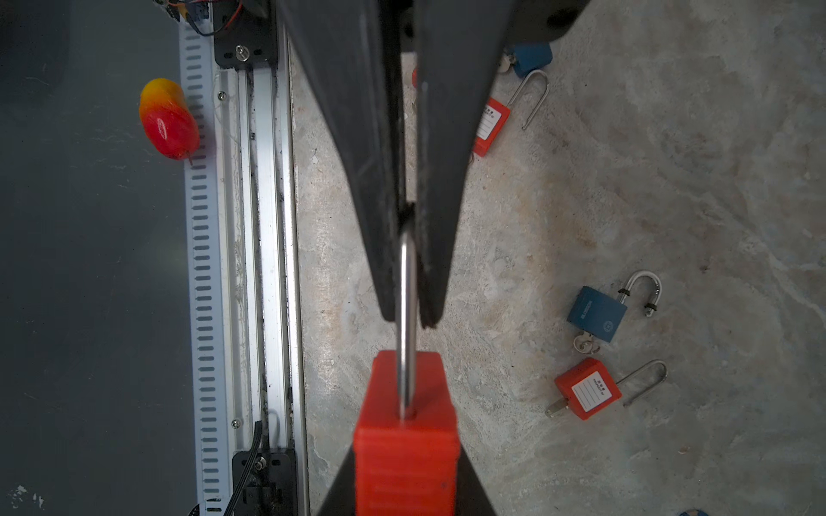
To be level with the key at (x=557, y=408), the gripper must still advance 145 millimeters.
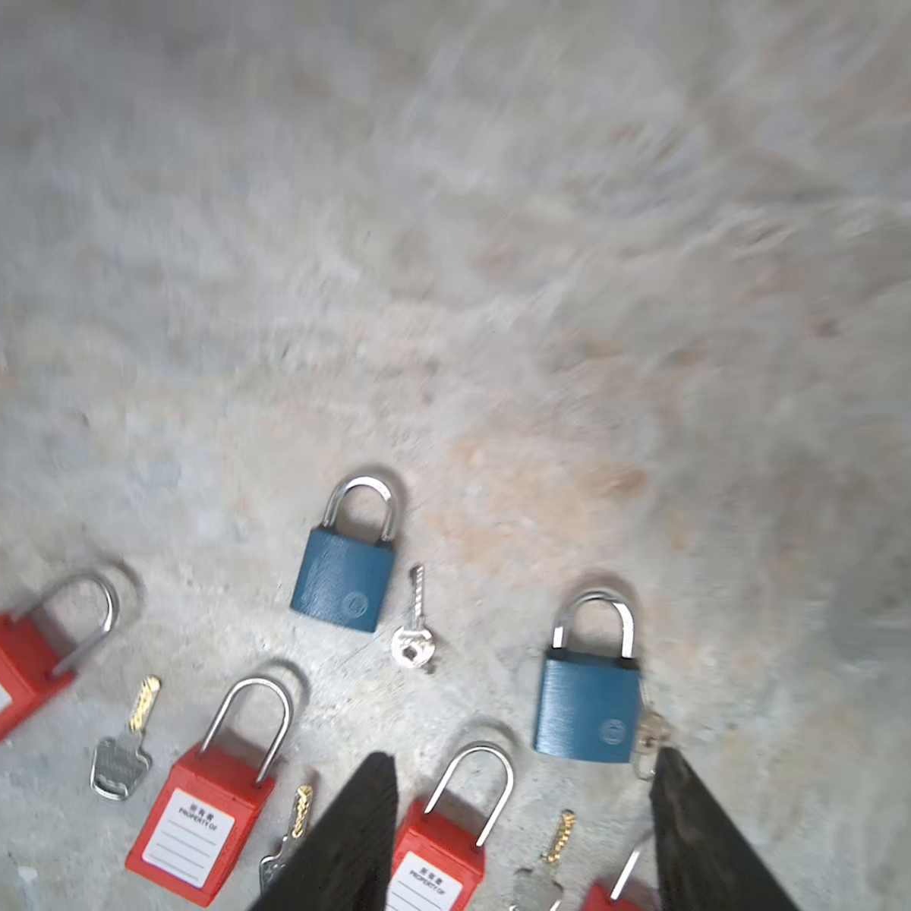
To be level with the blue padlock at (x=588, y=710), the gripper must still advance 96 millimeters.
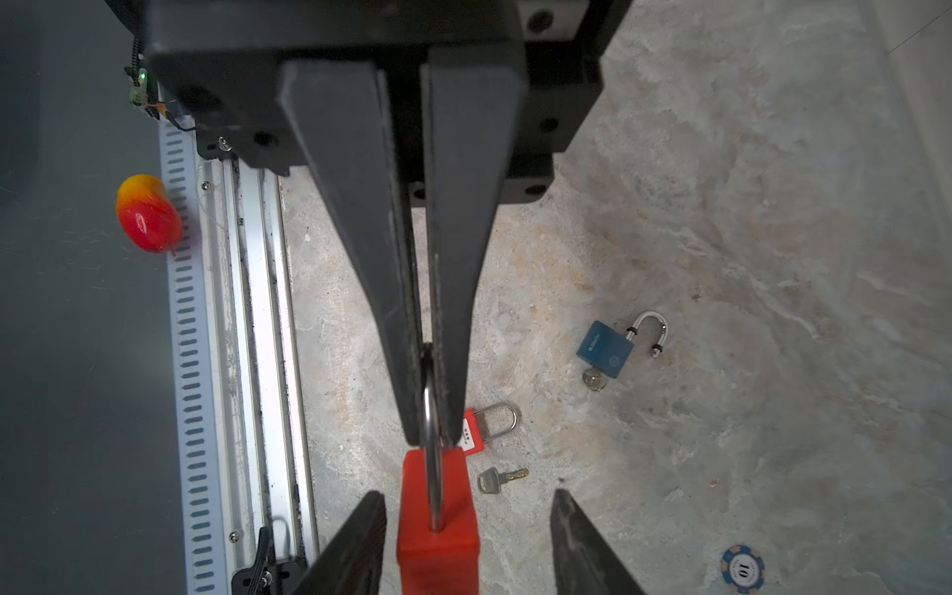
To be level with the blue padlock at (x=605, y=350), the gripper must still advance 227 millimeters.
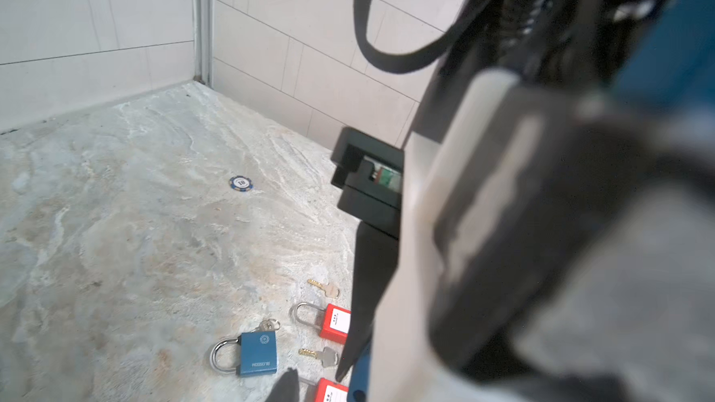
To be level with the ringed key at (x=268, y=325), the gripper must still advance 195 millimeters.
